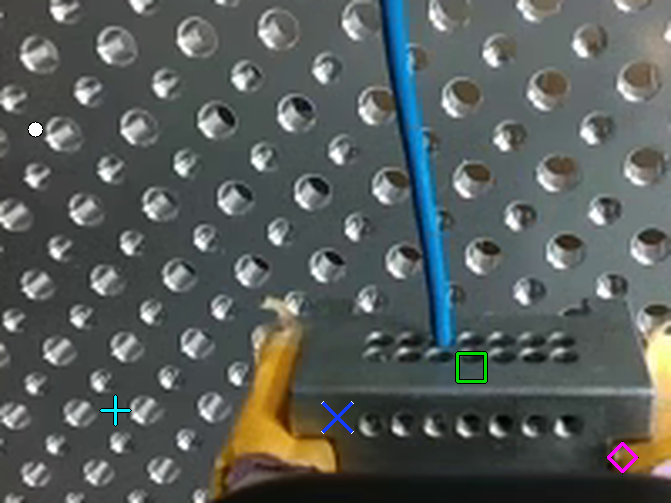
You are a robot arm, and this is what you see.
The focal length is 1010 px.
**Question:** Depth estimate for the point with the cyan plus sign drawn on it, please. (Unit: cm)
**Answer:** approx. 29 centimeters

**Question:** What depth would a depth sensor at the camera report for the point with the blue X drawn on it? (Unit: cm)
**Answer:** approx. 12 centimeters

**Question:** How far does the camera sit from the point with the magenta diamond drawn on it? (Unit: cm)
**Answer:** approx. 11 centimeters

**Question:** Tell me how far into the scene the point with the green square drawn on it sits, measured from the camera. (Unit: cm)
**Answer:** approx. 12 centimeters

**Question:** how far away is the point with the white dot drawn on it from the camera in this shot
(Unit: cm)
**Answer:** approx. 26 centimeters

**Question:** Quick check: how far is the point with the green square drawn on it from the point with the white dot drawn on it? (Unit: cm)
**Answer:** approx. 17 centimeters

